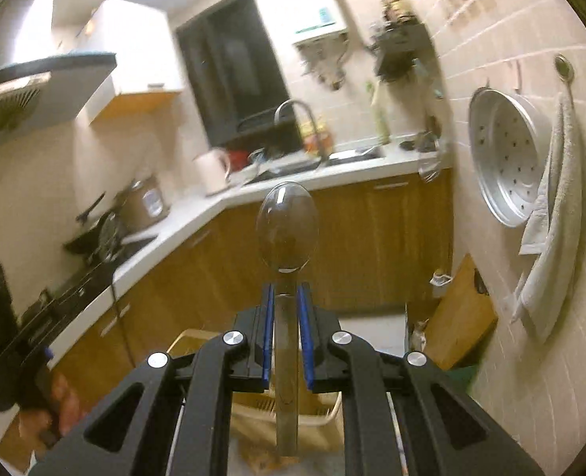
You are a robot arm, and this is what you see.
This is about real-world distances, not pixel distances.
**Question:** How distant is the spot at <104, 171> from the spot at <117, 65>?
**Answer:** It's about 58.8 cm.

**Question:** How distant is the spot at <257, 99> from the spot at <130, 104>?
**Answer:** It's about 84.0 cm.

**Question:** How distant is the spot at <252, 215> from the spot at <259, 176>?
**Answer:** It's about 34.1 cm.

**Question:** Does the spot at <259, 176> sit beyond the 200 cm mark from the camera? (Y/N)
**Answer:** N

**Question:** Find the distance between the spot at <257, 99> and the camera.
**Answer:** Estimated at 145.2 cm.

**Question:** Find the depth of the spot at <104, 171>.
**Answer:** 101.5 cm, roughly.

